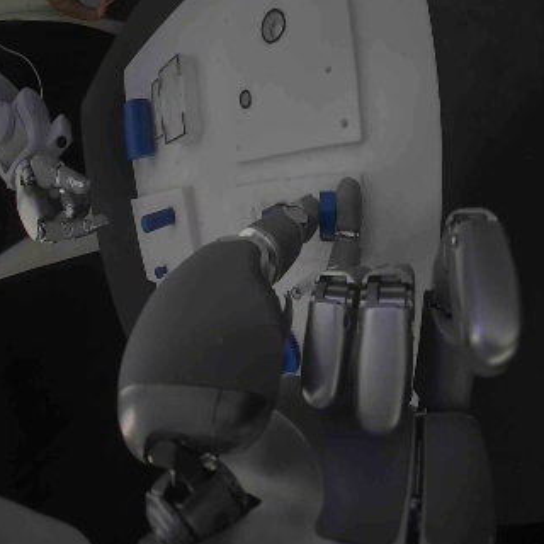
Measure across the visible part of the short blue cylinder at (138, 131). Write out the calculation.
True span ≈ 5.9 cm
Opposite edges: (135, 99), (141, 156)
Span in pixels = √((141 − 135)² + (156 − 99)²) = 57 px
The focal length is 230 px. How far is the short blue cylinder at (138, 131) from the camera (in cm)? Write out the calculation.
Depth = focal length × true span / span in pixels = 230 × 5.9 / 57 = 23.8 cm
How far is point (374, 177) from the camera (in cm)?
14.4
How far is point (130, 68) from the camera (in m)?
0.256
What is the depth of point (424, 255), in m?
0.140
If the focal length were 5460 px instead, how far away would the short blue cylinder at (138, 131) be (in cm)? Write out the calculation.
Depth = focal length × true span / span in pixels = 5460 × 5.9 / 57 = 565.2 cm
